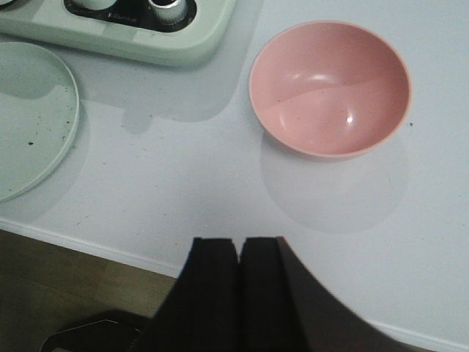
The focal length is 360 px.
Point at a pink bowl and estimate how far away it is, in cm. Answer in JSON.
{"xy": [330, 86], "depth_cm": 35.8}
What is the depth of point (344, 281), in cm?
30.3
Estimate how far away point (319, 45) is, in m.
0.352
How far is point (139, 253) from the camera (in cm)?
32.2
